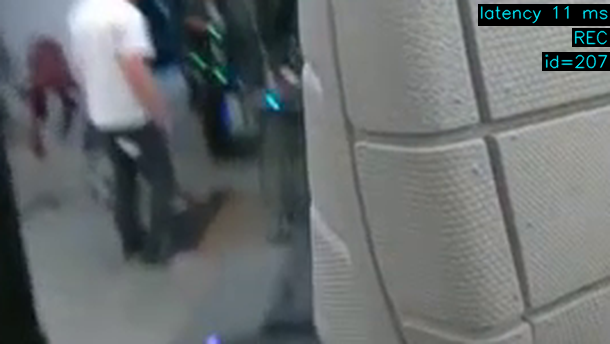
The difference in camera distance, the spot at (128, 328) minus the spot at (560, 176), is 328.3 cm.
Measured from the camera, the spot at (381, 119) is 10.1 cm away.
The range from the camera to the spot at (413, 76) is 9.5 cm.
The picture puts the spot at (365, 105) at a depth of 10.3 cm.
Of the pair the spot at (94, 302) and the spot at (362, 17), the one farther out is the spot at (94, 302).
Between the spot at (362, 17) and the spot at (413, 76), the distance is 1.1 cm.
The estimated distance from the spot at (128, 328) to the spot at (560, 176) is 345.3 cm.
